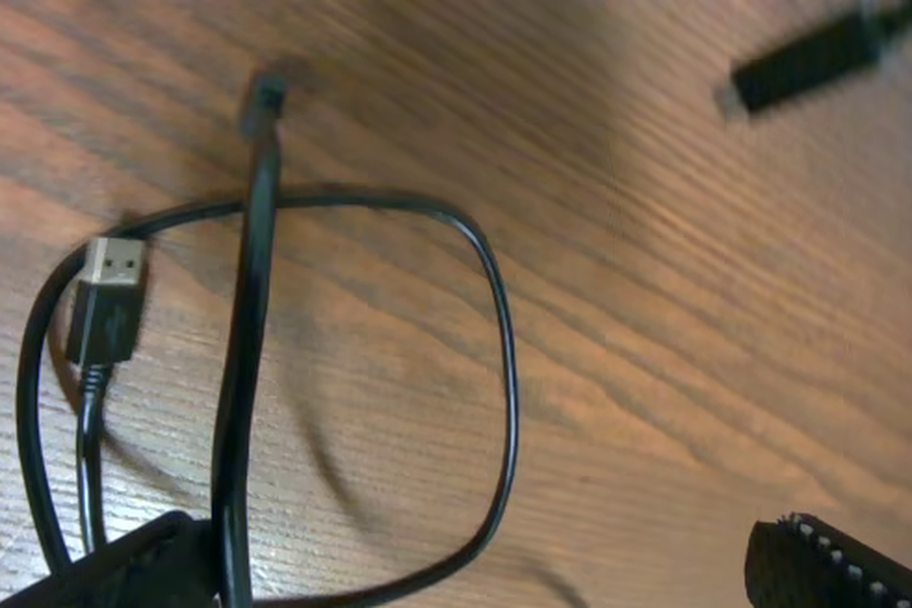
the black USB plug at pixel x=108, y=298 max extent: 34 millimetres
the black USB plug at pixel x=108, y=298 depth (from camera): 159 millimetres
